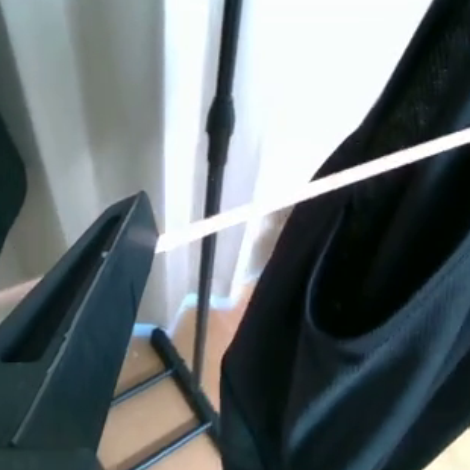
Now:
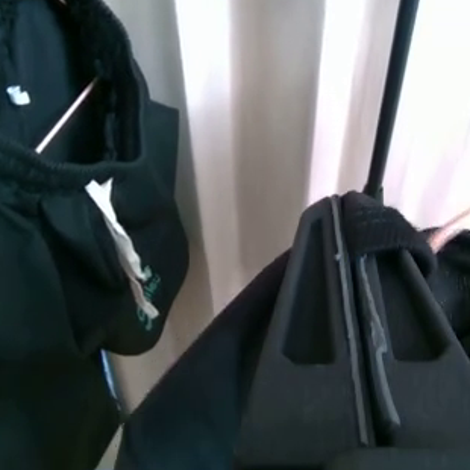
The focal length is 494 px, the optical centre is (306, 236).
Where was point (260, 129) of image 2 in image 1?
[102, 36]
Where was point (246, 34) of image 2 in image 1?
out of view
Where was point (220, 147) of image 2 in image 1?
[55, 54]
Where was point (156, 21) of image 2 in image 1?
out of view
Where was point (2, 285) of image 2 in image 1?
out of view
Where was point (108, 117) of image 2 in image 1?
out of view
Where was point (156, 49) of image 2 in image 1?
out of view
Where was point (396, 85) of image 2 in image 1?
out of view
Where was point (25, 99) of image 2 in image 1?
out of view
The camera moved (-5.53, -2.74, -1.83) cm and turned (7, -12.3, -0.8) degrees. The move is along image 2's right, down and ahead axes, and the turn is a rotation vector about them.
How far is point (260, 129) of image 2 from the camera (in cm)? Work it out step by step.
Same point in image 1: (102, 36)
Lens distortion: small
With the camera's turn undone = (102, 36) rotated by (-7, 12.3, 0.8) degrees = (225, 111)
Parallax in x = 225 - 260 = -35 px
Pixels from centre = 225 - 306 = -81 px
Depth = (focal length * move right - pixels from centre * move ahead) / parallax = (494 * (-5.53) - (-81) * (-1.83)) / (-35) = (-2731.82 - 148.23) / (-35) = -2880.05 / (-35) = 82.3 cm
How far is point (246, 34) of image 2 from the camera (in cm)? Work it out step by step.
Same point in image 1: out of view, so can't triangulate
Depth by eye: about 69.6 cm
